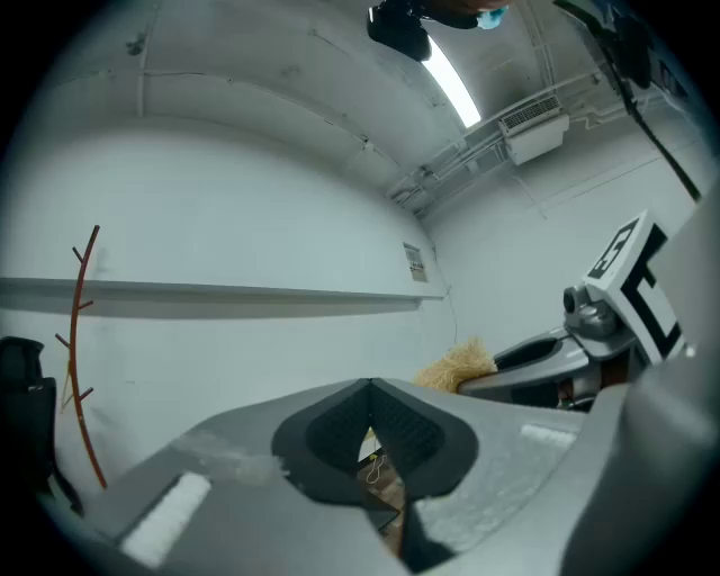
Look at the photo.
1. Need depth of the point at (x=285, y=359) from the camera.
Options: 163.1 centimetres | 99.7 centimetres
99.7 centimetres
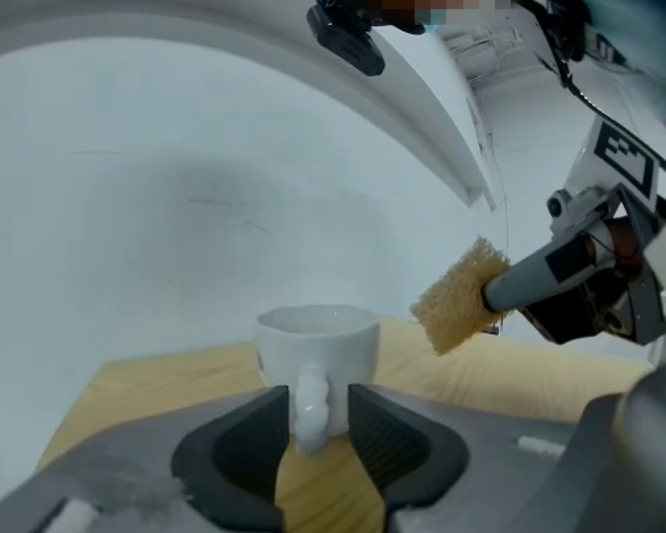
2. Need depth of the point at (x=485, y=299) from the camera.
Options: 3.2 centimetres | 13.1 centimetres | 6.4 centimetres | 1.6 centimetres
13.1 centimetres
